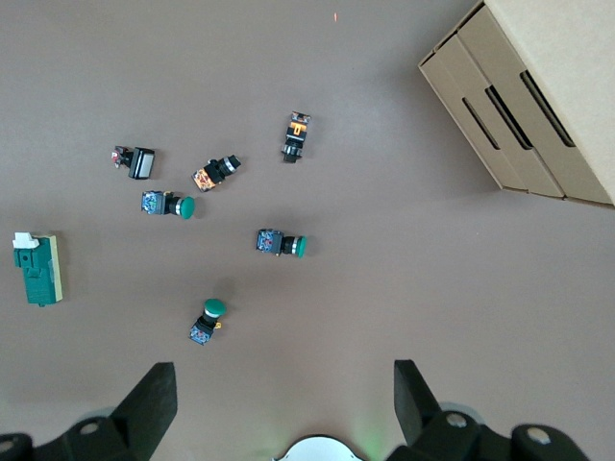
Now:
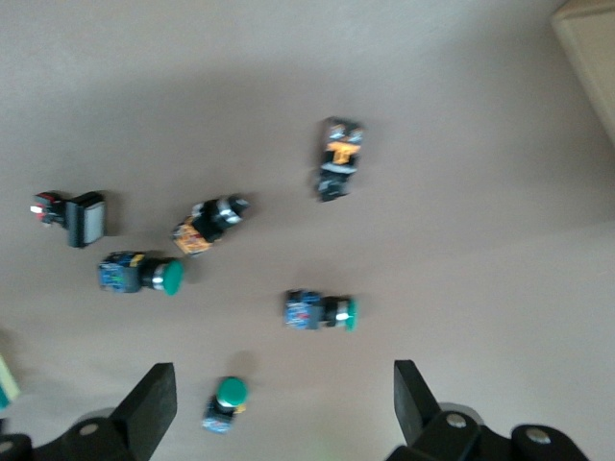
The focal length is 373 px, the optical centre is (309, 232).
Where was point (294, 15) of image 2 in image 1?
[277, 57]
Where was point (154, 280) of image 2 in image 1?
[176, 206]
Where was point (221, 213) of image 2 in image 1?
[225, 164]
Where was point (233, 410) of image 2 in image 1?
[214, 323]
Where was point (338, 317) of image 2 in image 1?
[293, 245]
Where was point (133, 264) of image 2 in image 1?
[164, 194]
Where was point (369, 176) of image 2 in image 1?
[316, 151]
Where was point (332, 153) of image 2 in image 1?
[293, 129]
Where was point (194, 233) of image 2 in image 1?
[206, 175]
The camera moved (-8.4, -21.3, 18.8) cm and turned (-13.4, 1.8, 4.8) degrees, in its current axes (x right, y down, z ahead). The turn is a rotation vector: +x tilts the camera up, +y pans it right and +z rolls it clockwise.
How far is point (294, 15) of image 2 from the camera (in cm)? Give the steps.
Match in image 1: (277, 57)
Lens distortion: small
Corrected for the turn = (277, 57) rotated by (13.4, -1.8, -4.8) degrees = (238, -61)
Shift in y = -61 - 15 = -76 px
Pixels from centre = -61 - 232 = -293 px
Depth = (focal length × move down - pixels from centre × move ahead) / shift = (373 × (-21.3) - (-293) × 18.8) / (-76) = (-7944.9 - (-5508.4)) / (-76) = -2436.5 / (-76) = 32.1 cm
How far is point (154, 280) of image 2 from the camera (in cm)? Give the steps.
Match in image 1: (176, 206)
Lens distortion: small
Corrected for the turn = (176, 206) rotated by (13.4, -1.8, -4.8) degrees = (151, 127)
Shift in y = 127 - 280 = -153 px
Pixels from centre = 127 - 232 = -105 px
Depth = (focal length × move down - pixels from centre × move ahead) / shift = (373 × (-21.3) - (-105) × 18.8) / (-153) = (-7944.9 - (-1974)) / (-153) = -5970.9 / (-153) = 39.0 cm
